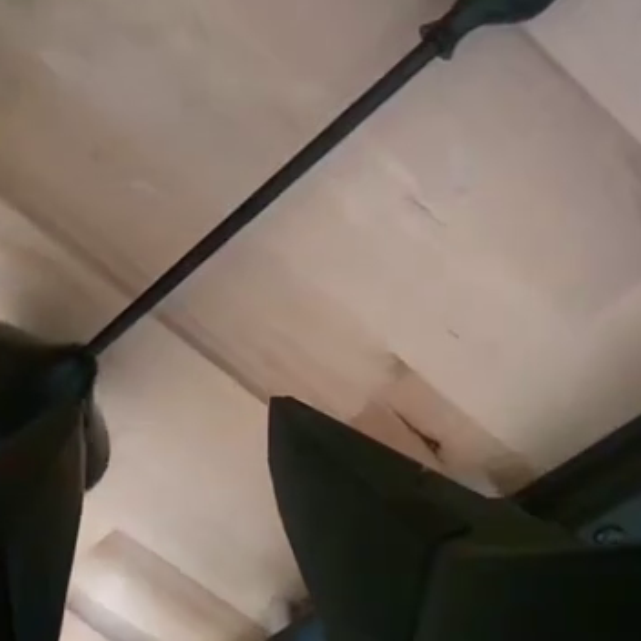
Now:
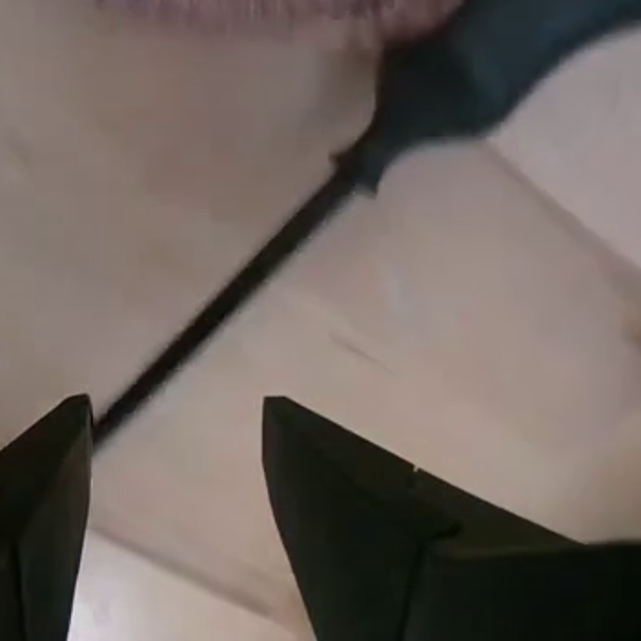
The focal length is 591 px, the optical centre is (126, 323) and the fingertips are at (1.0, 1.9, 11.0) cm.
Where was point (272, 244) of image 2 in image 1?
[365, 99]
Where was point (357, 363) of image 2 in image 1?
[416, 216]
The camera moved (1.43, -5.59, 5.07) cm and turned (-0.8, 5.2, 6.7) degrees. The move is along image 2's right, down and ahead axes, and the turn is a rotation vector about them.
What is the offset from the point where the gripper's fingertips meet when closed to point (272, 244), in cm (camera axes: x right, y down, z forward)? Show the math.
In image 1: (365, 99)
Lens distortion: small
Without the rotation = (365, 99) rotated by (0.8, -5.2, -6.7) degrees = (279, 74)
Parallax in y = 74 - 244 = -170 px
Pixels from centre = 74 - 323 = -249 px
Depth = (focal length * move down - pixels from centre * move ahead) / parallax = (591 * (-5.59) - (-249) * 5.07) / (-170) = (-3303.69 - (-1262.43)) / (-170) = -2041.26 / (-170) = 12.0 cm
Right of the camera = (x - centre x) * depth / focal length = (272 - 126) * 12.0 / 591 = 3.0 cm
Down from the camera = (y - centre y) * depth / focal length = (244 - 323) * 12.0 / 591 = -1.6 cm
Offset = (right, down, depth) - fingertips = (3.0, -1.6, 12.0) - (1.0, 1.9, 11.0) = (2.0, -3.5, 1.0) cm
Would the fingertips close on that exact spot? no
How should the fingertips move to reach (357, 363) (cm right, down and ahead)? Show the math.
In image 1: (416, 216)
Lens distortion: small
Without the rotation = (416, 216) rotated by (0.8, -5.2, -6.7) degrees = (339, 183)
Parallax in y = 183 - 363 = -180 px
Pixels from centre = 183 - 323 = -140 px
Depth = (focal length * move down - pixels from centre * move ahead) / parallax = (591 * (-5.59) - (-140) * 5.07) / (-180) = (-3303.69 - (-709.8)) / (-180) = -2593.89 / (-180) = 14.4 cm
Right of the camera = (x - centre x) * depth / focal length = (357 - 126) * 14.4 / 591 = 5.6 cm
Down from the camera = (y - centre y) * depth / focal length = (363 - 323) * 14.4 / 591 = 1.0 cm
Offset = (right, down, depth) - fingertips = (5.6, 1.0, 14.4) - (1.0, 1.9, 11.0) = (4.6, -0.9, 3.4) cm
Would the fingertips close on that exact spot? no
